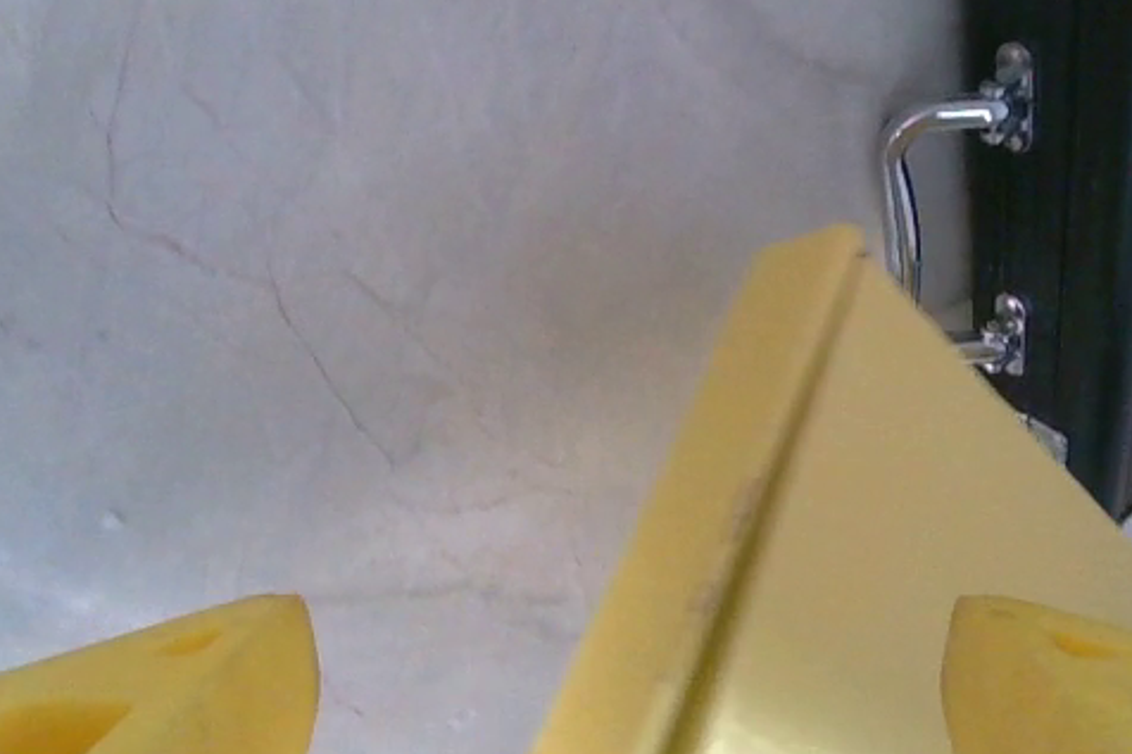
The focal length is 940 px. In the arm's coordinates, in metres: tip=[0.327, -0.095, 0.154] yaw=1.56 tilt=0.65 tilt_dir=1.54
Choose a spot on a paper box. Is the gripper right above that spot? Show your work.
Paper box: at (828, 579)
Spot straight below the gripper: (221, 232)
Error right in the picture ≈ 0.069 m
Error up in the picture ≈ -0.053 m
Picture right, in the arm's axes = (cos(yaw), sin(yaw)) = (cos(1.56), sin(1.56)) = (0.011, 1.000)
Picture up, in the arm's axes = (-sin(yaw), cos(yaw)) = (-1.000, 0.011)
Move = error right * picture right + error up * picture up = 0.069 * (0.011, 1.000) + (-0.053) * (-1.000, 0.011) = (0.054, 0.068) m
Goal = tip + move = (0.327, -0.095) + (0.054, 0.068) = (0.381, -0.027) m
Length of the move = sqrt(0.054^2 + 0.068^2) = 0.087 m
Lined up (within 0.02 m)? 0.087 >= 0.02, so no
